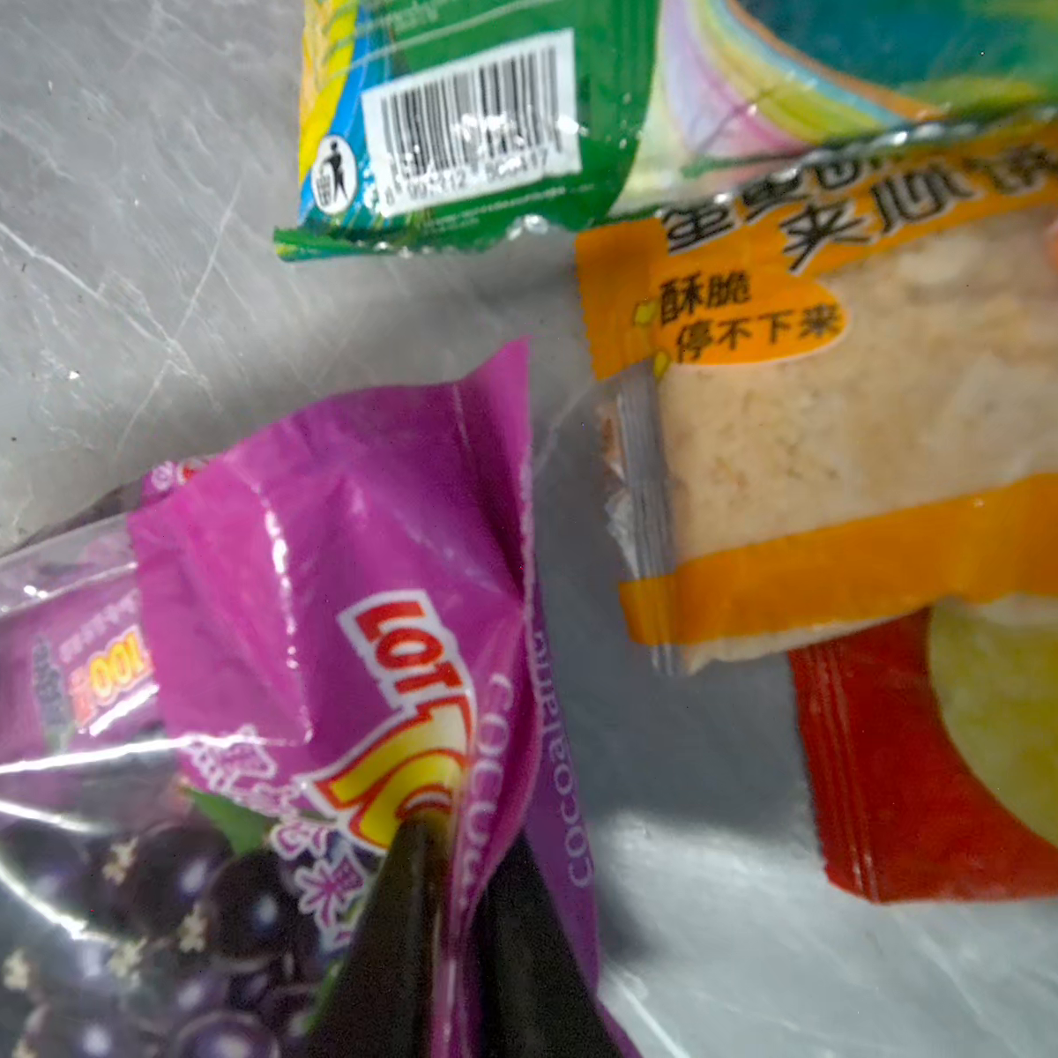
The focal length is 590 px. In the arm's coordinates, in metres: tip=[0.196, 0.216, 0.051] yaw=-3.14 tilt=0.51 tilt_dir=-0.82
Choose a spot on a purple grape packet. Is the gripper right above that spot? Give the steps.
Purple grape packet: pixel (179, 733)
Going straight down, the gripper lands at: (514, 737)
Error right in the picture ≈ -0.034 m
Error up in the picture ≈ 0.022 m
Picture right, in the arm's axes = (cos(yaw), sin(yaw)) = (cos(-3.14), sin(-3.14)) = (-1.000, -0.002)
Picture up, in the arm's axes = (-sin(yaw), cos(yaw)) = (0.002, -1.000)
Move = error right * picture right + error up * picture up = -0.034 * (-1.000, -0.002) + 0.022 * (0.002, -1.000) = (0.034, -0.022) m
Goal = tip + move = (0.196, 0.216) + (0.034, -0.022) = (0.230, 0.194) m
Length of the move = sqrt(0.034^2 + (-0.022)^2) = 0.040 m
Lined up (within 0.02 m)? 0.040 >= 0.02, so no
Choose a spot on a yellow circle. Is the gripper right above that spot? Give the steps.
Yellow circle: pixel (1005, 760)
Going straight down, the gripper lands at: (514, 737)
Error right in the picture ≈ 0.080 m
Error up in the picture ≈ 0.016 m (as if seen from straight overhead; perspective puts the point's pixel below the landing spot)
Picture right, in the arm's axes = (cos(yaw), sin(yaw)) = (cos(-3.14), sin(-3.14)) = (-1.000, -0.002)
Picture up, in the arm's axes = (-sin(yaw), cos(yaw)) = (0.002, -1.000)
Move = error right * picture right + error up * picture up = 0.080 * (-1.000, -0.002) + 0.016 * (0.002, -1.000) = (-0.080, -0.016) m
Goal = tip + move = (0.196, 0.216) + (-0.080, -0.016) = (0.116, 0.200) m
Length of the move = sqrt((-0.080)^2 + (-0.016)^2) = 0.082 m
Lined up (within 0.02 m)? 0.082 >= 0.02, so no
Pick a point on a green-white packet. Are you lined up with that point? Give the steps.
Green-white packet: pixel (454, 120)
Going straight down, the gripper lands at: (514, 737)
Error right in the picture ≈ -0.005 m
Error up in the picture ≈ 0.110 m
Picture right, in the arm's axes = (cos(yaw), sin(yaw)) = (cos(-3.14), sin(-3.14)) = (-1.000, -0.002)
Picture up, in the arm's axes = (-sin(yaw), cos(yaw)) = (0.002, -1.000)
Move = error right * picture right + error up * picture up = -0.005 * (-1.000, -0.002) + 0.110 * (0.002, -1.000) = (0.005, -0.110) m
Goal = tip + move = (0.196, 0.216) + (0.005, -0.110) = (0.201, 0.106) m
Length of the move = sqrt(0.005^2 + (-0.110)^2) = 0.110 m
Lined up (within 0.02 m)? 0.110 >= 0.02, so no
